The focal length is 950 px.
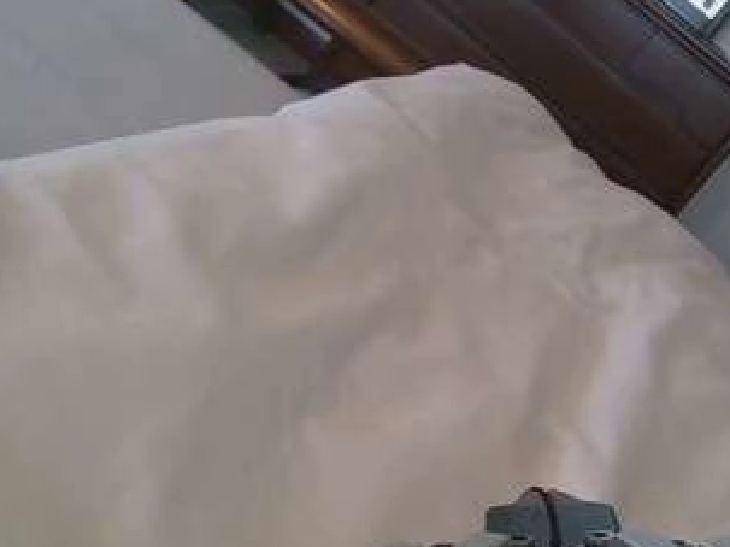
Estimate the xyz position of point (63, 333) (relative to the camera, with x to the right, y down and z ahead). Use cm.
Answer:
(-9.0, 1.8, 30.1)

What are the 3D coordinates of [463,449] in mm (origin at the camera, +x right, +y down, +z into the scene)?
(45, 79, 425)

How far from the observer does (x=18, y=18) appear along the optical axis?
0.983 meters

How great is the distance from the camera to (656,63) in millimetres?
2668

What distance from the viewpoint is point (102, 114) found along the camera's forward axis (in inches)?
36.18

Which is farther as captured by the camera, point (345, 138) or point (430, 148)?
point (430, 148)

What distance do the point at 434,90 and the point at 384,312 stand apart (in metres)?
0.550

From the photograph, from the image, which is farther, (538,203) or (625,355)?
(538,203)

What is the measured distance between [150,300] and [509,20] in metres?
2.574

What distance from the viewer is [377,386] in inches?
16.63

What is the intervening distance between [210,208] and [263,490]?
5.58 inches

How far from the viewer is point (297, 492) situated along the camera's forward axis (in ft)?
1.107

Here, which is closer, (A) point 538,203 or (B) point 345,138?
(B) point 345,138

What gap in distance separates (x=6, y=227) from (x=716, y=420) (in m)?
0.524

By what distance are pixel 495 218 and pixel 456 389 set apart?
36.6cm

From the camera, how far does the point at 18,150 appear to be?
0.773 m

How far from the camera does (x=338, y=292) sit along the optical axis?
45.6 centimetres

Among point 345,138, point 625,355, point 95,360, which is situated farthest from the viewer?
point 625,355

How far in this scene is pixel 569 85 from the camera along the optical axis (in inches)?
108.38

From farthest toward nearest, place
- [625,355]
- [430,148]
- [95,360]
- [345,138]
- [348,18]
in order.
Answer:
[348,18], [430,148], [625,355], [345,138], [95,360]

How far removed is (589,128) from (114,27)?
190.2cm

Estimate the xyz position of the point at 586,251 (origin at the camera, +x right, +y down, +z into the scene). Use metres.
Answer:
(0.216, -0.021, 0.906)

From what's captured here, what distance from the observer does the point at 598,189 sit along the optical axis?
45.30 inches
